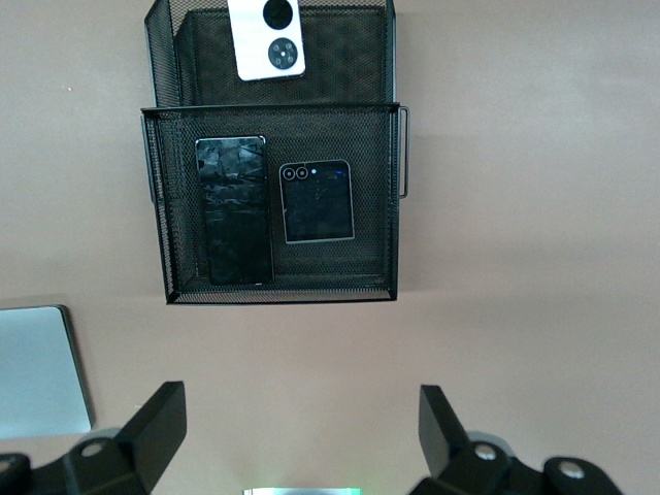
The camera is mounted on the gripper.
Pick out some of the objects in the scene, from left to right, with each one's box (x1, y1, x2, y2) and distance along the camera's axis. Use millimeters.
silver laptop: [0, 306, 92, 439]; 608 mm
black mesh tray: [142, 104, 402, 303]; 520 mm
black mesh tray: [145, 0, 395, 107]; 502 mm
black smartphone: [196, 136, 273, 285]; 406 mm
white smartphone: [228, 0, 305, 81]; 425 mm
black smartphone: [279, 160, 355, 243]; 407 mm

